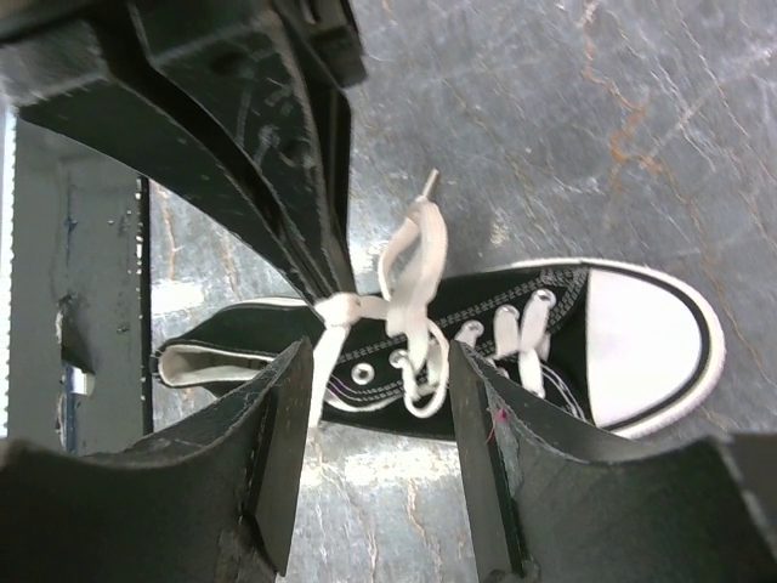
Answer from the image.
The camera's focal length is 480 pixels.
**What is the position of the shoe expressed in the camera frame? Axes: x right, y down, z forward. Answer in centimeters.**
(9.5, 2.0, 19.7)

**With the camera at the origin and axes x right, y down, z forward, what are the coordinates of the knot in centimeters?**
(-1.6, 0.6, 17.0)

